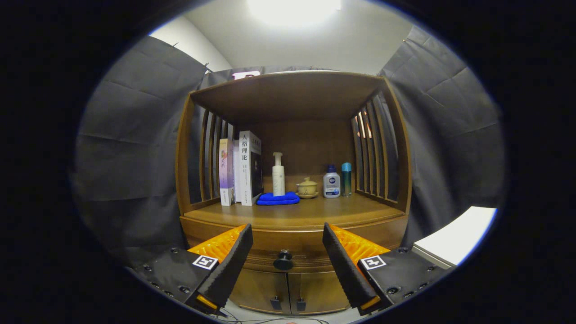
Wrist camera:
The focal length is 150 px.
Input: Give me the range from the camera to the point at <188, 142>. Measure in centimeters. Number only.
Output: 32.6
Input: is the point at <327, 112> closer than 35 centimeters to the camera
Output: Nope.
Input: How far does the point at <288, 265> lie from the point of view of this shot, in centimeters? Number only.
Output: 22.2
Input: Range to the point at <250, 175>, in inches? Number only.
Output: 17.9
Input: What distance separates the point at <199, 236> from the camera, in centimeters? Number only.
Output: 27.1
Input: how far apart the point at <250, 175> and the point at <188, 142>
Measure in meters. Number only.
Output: 0.225
